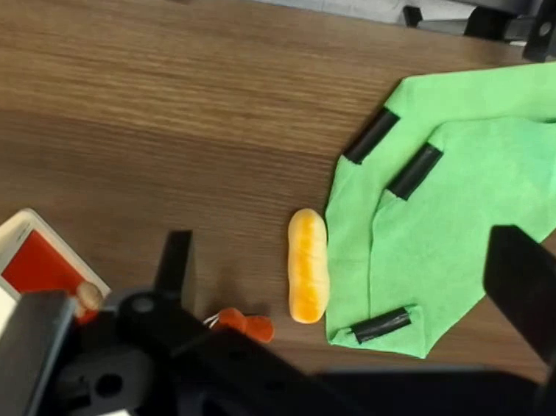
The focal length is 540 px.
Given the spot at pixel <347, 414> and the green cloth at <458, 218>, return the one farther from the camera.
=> The green cloth at <458, 218>
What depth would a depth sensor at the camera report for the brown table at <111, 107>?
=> 405 mm
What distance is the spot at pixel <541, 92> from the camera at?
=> 433 mm
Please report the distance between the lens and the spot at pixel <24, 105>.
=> 398 mm
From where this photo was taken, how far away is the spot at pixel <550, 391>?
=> 82 mm
